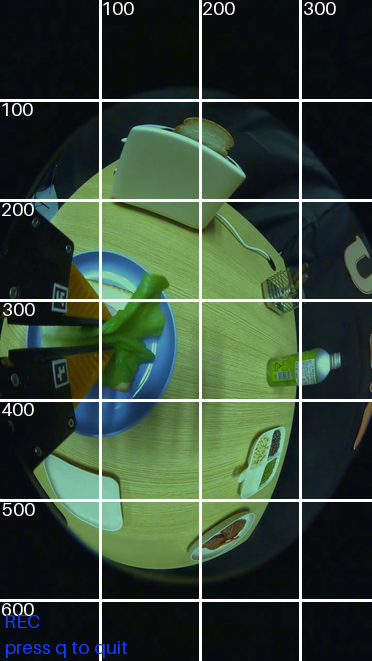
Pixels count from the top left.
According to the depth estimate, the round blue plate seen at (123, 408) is 6.4 inches from the camera.
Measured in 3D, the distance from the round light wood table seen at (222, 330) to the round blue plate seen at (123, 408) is 8.3 inches.
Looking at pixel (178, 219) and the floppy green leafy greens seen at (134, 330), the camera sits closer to the floppy green leafy greens seen at (134, 330).
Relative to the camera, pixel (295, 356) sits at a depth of 9.7 inches.
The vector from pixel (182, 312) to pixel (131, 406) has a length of 6.1 inches.
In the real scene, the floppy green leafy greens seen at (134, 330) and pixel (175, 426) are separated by 5.6 inches, point to point.
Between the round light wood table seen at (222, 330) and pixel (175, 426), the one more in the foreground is pixel (175, 426).
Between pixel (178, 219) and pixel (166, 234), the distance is 1.6 inches.
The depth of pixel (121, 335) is 5.6 inches.
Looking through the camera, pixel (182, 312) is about 9.9 inches away.
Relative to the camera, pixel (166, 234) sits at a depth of 10.8 inches.
